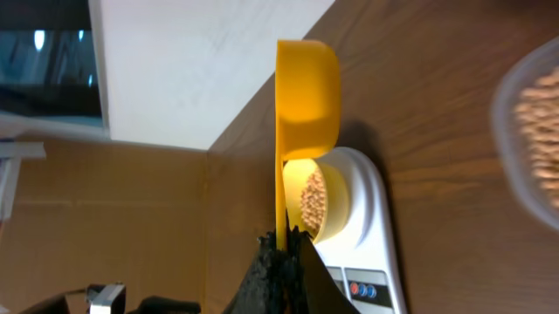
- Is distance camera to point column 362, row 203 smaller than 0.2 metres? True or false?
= False
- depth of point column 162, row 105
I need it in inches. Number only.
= 31.4
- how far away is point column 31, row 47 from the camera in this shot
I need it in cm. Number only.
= 65.7
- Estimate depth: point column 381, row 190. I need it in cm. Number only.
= 33.2
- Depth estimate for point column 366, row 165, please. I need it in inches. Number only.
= 13.7
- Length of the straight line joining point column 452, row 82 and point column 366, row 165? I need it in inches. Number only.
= 5.0
